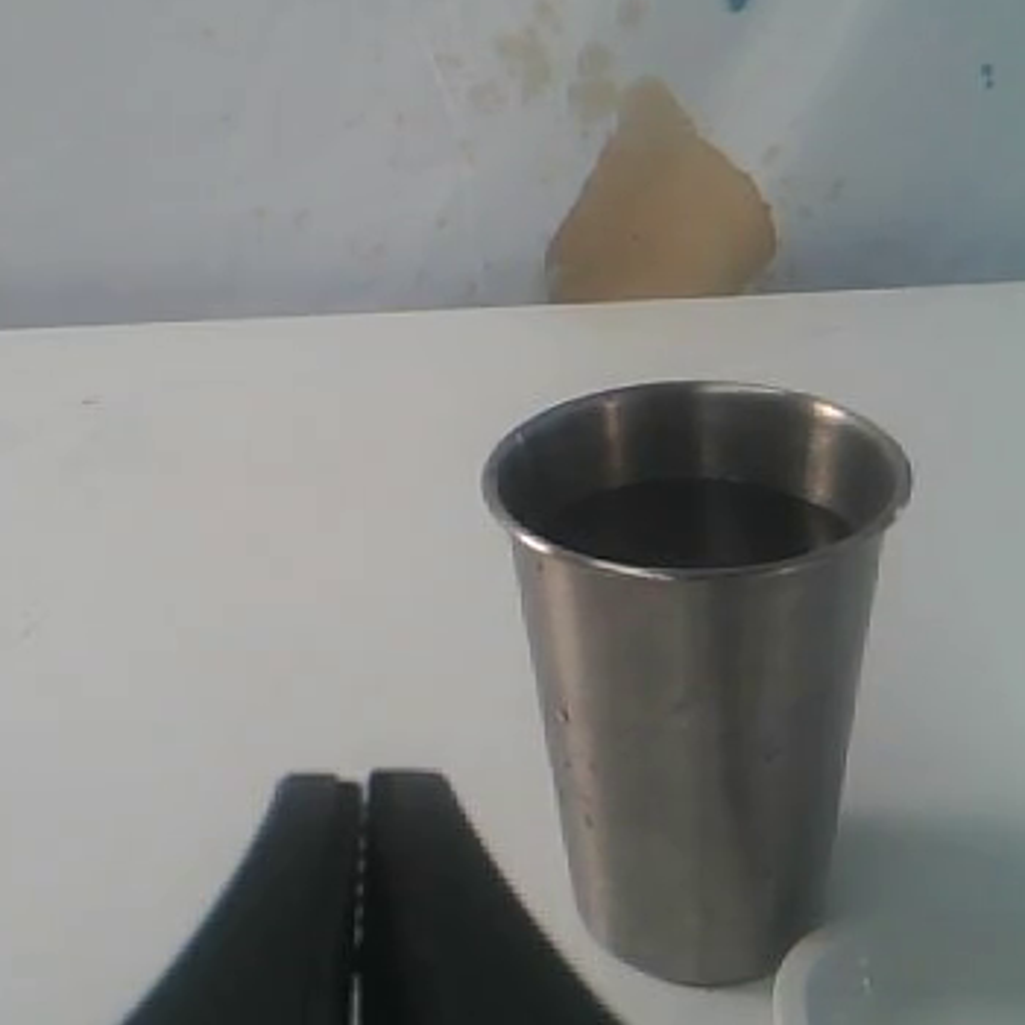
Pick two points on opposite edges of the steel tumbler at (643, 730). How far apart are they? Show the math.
Real size ≈ 14.0 cm
Edges: (598, 939), (718, 384)
Size in the image = √((718 - 598)² + (939 - 384)²) = 568 px
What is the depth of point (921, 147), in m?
0.711
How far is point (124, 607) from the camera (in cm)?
52.5
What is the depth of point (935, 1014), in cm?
33.0
